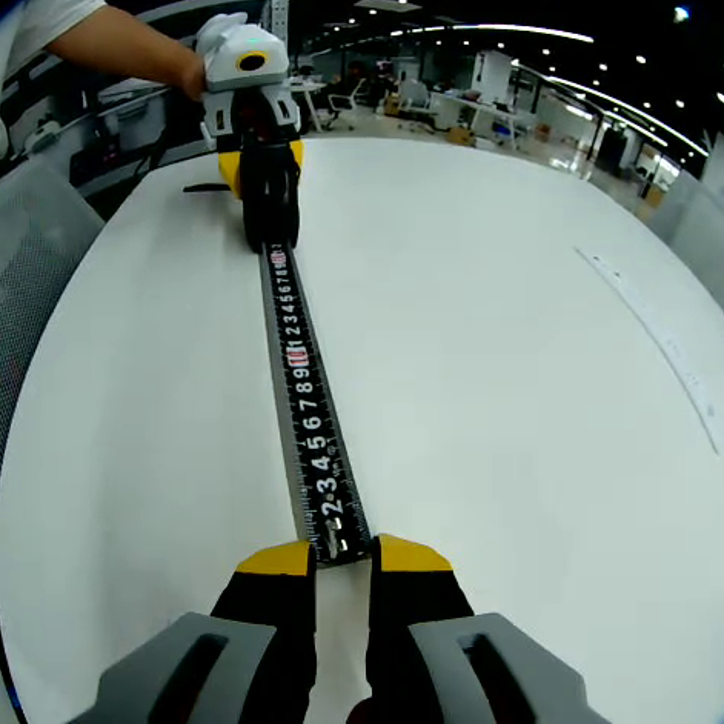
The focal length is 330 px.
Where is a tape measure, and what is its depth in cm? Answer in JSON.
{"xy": [315, 455], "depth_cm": 13.9}
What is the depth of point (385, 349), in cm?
18.0
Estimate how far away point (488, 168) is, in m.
0.466
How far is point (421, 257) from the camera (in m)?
0.245
